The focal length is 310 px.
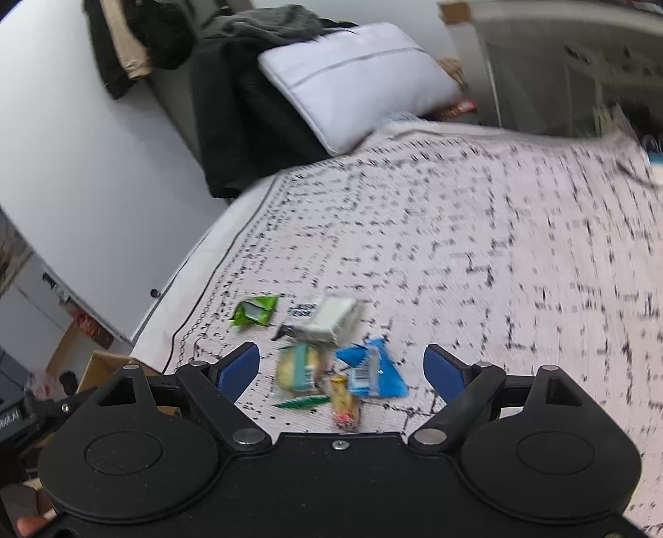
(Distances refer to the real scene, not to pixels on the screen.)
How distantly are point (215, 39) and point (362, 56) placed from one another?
0.995 feet

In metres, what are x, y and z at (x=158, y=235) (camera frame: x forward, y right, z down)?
(1.276, -0.861, -0.179)

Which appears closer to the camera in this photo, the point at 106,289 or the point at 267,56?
the point at 267,56

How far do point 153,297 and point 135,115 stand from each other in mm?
879

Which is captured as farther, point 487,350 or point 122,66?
point 122,66

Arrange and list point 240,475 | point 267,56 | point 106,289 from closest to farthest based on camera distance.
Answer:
1. point 240,475
2. point 267,56
3. point 106,289

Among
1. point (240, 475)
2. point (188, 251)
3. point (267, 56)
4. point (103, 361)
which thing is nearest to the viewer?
point (240, 475)

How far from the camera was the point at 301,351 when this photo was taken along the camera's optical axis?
26.9cm

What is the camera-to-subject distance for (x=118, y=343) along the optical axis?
132.1cm

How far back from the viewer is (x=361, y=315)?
29.2 centimetres

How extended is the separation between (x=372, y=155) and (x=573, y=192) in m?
0.298

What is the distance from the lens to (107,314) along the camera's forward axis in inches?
42.22

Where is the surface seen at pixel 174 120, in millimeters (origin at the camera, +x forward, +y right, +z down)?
(1244, -828, -766)

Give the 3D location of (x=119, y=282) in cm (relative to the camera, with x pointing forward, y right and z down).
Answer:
(111.7, -98.0, 4.2)

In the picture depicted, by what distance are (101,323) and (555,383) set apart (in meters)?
1.726

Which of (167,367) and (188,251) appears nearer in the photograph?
(167,367)

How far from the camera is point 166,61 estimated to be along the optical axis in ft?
2.733

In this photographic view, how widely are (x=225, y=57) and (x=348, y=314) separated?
514 millimetres

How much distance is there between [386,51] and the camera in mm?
525

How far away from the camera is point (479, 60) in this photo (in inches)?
13.52

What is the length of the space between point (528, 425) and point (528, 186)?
320mm

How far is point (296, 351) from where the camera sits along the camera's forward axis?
27.4cm

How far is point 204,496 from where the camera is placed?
3.8cm
